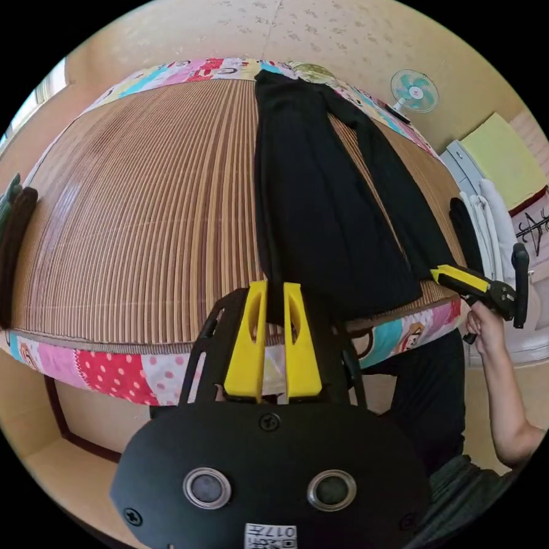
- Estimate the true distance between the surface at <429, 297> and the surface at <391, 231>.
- about 13.9cm
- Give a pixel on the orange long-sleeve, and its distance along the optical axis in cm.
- can't see any orange long-sleeve
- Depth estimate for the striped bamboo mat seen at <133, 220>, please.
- about 16.0cm
